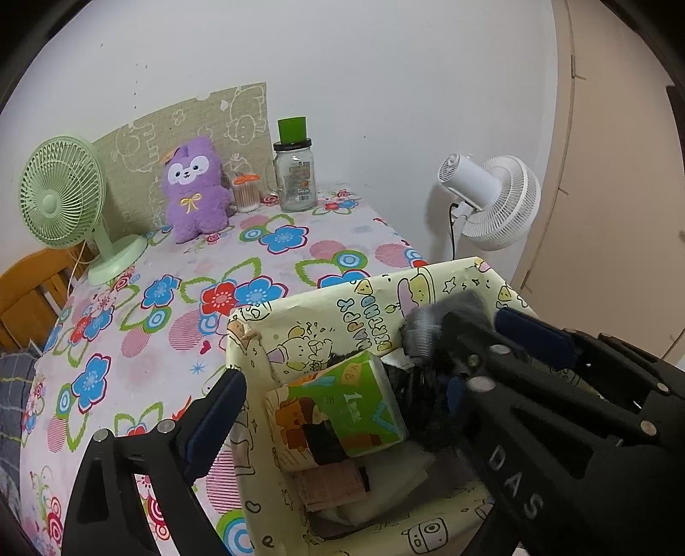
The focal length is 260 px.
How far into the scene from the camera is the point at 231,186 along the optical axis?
18.72 inches

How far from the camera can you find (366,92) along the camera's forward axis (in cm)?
48.3

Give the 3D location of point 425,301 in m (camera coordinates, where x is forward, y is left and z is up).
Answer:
(0.193, -0.060, -0.002)

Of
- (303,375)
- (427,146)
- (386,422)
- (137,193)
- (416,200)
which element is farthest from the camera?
(416,200)

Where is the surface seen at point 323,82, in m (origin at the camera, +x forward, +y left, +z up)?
(0.440, 0.049, 0.484)

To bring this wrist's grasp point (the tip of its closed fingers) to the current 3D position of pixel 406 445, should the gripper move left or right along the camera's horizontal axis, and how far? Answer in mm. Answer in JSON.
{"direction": "right", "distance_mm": 37}

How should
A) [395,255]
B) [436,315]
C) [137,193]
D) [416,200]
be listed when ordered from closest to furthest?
1. [436,315]
2. [395,255]
3. [137,193]
4. [416,200]

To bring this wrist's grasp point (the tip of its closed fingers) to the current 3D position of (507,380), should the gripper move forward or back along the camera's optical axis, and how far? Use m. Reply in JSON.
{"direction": "back", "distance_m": 0.066}

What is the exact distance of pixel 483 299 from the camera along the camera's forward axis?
0.616ft

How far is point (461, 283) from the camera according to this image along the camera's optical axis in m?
0.199

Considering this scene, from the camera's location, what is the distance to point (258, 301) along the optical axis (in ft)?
1.001

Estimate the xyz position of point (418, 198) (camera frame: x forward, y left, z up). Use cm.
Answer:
(72.9, -22.0, 30.0)

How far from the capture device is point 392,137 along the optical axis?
583 mm

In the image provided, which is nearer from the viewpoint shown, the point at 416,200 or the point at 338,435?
the point at 338,435

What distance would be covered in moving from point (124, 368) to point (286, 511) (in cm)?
27.3

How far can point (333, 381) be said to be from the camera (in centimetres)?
13.5

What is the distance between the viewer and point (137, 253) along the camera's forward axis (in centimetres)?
41.6

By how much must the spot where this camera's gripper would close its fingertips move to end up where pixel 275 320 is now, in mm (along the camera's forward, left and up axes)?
(31, 44, 21)

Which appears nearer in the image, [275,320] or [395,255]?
[275,320]

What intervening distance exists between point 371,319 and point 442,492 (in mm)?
131

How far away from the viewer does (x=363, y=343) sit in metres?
0.199

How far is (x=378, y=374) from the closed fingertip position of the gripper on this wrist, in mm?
18

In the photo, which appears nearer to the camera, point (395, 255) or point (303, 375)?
point (303, 375)

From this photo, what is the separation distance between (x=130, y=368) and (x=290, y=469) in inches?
9.77

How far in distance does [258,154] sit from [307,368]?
0.520 metres

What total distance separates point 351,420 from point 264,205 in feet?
1.715

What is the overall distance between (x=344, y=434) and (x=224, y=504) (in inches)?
5.15
